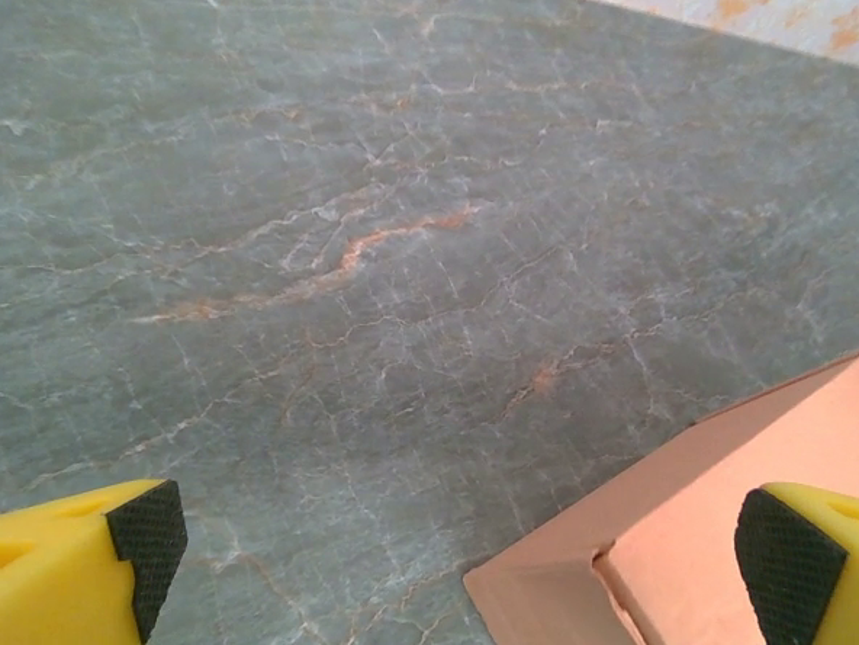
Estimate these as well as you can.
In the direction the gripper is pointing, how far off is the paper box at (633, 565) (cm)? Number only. 3.3
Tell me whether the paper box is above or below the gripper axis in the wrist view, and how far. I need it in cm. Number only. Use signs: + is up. -5.4
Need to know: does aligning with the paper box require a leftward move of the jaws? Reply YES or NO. NO
